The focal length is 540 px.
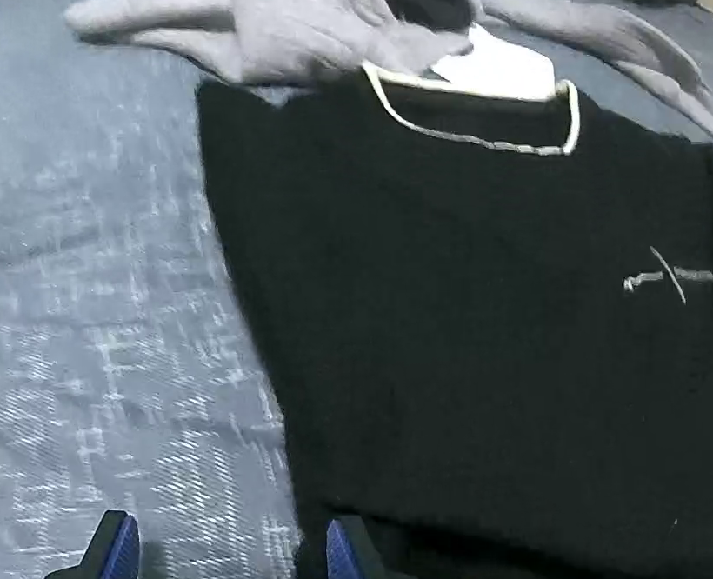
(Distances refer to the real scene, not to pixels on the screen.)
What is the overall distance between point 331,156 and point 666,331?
6.83 inches

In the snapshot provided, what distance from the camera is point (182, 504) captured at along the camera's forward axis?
139 millimetres

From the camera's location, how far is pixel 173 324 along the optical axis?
182mm

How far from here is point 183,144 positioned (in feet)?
0.855

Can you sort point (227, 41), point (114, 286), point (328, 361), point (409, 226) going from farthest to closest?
point (227, 41)
point (409, 226)
point (114, 286)
point (328, 361)

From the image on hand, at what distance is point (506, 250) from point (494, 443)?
0.099 m

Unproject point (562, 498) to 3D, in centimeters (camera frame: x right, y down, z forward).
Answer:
(6.6, 6.0, 14.7)

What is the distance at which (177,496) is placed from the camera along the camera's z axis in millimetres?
140

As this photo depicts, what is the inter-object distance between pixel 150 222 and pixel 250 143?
0.059 metres

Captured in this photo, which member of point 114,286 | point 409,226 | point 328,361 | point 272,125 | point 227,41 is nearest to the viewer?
point 328,361

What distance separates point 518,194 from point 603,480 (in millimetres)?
152

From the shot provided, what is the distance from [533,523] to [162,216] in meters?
0.187

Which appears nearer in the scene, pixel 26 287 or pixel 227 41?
pixel 26 287

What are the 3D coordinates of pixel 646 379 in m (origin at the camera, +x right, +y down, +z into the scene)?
(0.122, 0.030, 0.196)

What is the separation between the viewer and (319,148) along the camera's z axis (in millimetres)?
248

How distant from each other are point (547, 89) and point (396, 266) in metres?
0.271

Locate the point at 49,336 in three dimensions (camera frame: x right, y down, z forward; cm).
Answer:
(-10.9, 1.4, 16.9)

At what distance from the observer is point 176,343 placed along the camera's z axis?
0.580 feet

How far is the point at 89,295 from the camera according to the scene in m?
0.185

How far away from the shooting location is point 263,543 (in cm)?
13.7

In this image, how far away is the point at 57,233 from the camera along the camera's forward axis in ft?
0.676

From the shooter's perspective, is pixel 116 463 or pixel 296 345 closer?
pixel 116 463

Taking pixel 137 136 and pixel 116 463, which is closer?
pixel 116 463
